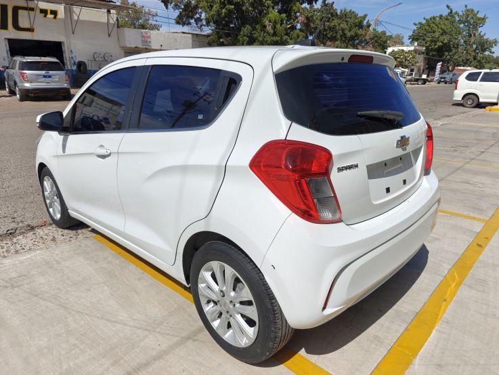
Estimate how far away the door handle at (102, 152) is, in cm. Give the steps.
Edges: (96, 148), (109, 156)
True span ≈ 10.4 cm
Span in the image = √((109 - 96)² + (156 - 148)²) = 15 px
Focal length ≈ 330 px
Distance = focal length × true span / span in the image = 330 × 10.4 / 15 = 228.8 cm
